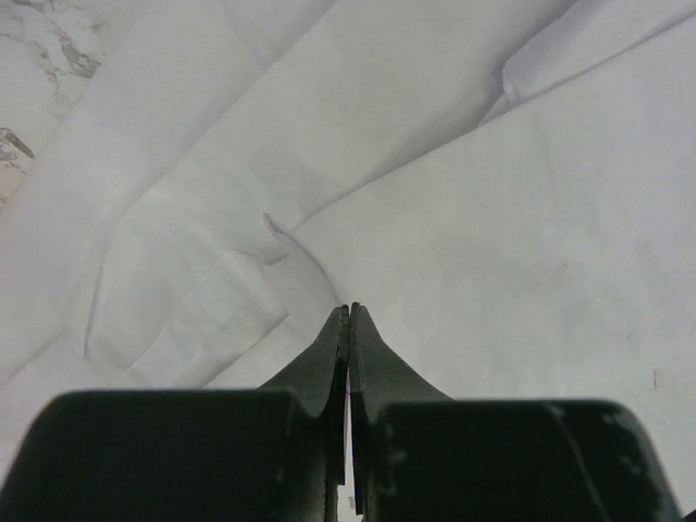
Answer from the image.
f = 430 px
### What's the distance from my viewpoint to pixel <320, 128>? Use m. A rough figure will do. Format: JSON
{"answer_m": 0.22}

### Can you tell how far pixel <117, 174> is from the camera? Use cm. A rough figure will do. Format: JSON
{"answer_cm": 23}

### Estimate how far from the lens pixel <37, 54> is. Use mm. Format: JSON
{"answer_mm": 232}

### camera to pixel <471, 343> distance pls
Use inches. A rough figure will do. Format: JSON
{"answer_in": 9}

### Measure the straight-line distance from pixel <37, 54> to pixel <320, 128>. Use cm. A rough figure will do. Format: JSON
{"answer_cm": 16}

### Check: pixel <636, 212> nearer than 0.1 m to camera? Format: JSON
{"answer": false}

